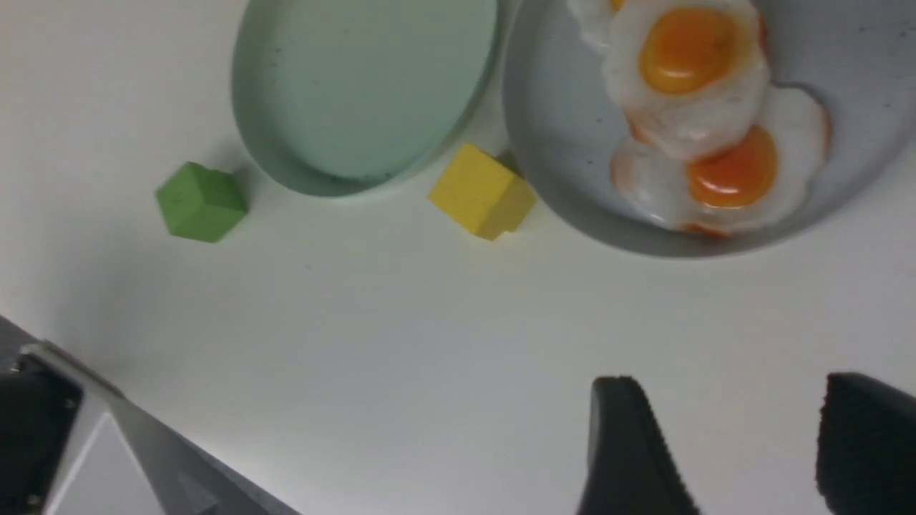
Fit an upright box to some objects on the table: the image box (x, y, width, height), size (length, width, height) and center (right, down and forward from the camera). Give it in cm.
yellow cube: [429, 144, 107, 97], [3.6, 3.4, 3.5], [1.6, -3.0, 32.6] cm

